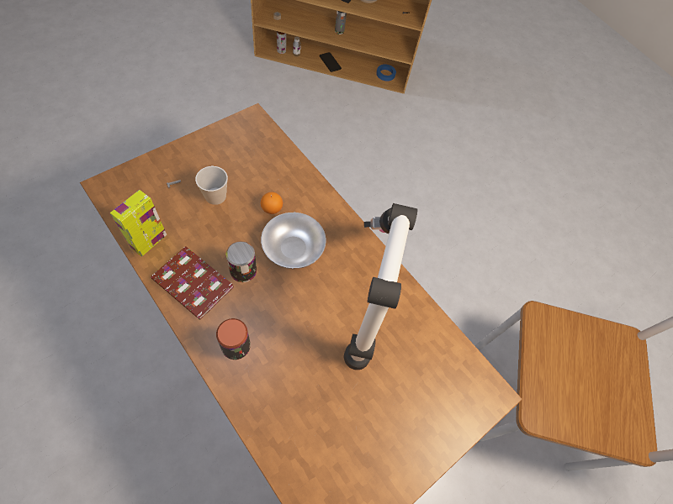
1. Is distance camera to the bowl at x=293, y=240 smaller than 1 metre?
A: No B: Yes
A
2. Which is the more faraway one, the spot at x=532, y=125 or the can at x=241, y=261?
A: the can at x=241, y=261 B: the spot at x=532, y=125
B
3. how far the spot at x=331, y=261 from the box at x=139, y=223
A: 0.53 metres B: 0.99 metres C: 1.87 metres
A
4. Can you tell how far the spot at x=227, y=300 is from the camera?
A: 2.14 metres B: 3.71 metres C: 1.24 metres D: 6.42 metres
C
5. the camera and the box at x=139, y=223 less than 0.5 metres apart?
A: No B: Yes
A
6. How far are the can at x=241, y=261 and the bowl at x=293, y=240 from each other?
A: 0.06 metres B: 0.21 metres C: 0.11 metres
B
